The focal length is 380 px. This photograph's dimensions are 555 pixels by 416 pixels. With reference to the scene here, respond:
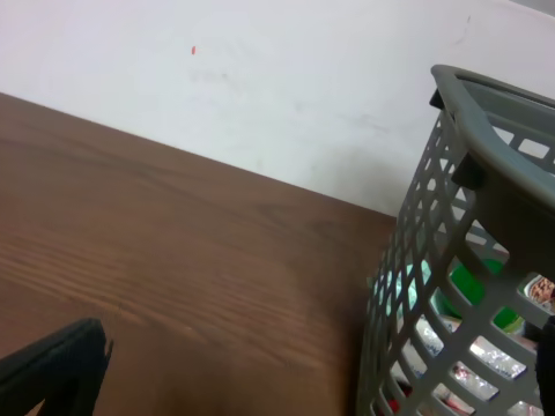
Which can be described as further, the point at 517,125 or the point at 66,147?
the point at 66,147

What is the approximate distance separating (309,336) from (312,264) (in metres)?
0.119

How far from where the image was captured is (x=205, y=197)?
55.9cm

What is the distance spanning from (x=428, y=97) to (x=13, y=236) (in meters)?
0.558

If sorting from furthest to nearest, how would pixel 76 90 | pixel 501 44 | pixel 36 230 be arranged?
pixel 76 90 → pixel 501 44 → pixel 36 230

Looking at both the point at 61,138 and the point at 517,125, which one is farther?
the point at 61,138

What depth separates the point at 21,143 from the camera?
54.1 cm

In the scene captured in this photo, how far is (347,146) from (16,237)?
1.510 feet

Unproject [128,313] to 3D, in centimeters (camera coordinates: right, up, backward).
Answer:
(-14.3, -10.2, -36.4)

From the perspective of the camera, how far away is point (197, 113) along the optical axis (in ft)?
2.020

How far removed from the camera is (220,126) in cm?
62.1

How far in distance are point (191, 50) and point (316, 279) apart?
0.381m

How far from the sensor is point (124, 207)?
48.9 centimetres

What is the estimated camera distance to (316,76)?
1.823 feet

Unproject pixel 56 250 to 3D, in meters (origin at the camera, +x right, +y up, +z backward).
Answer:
(-0.235, -0.045, -0.402)

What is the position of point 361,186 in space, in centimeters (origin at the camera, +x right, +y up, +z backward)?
(14.5, 3.7, -64.3)

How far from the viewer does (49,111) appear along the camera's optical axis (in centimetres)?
63.8

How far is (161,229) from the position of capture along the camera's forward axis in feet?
1.560

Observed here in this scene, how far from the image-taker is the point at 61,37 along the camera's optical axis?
0.580 meters

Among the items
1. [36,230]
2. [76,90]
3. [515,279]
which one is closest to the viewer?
[515,279]

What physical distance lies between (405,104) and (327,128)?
122 millimetres

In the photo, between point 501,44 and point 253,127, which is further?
point 253,127

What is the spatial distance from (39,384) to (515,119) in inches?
16.09
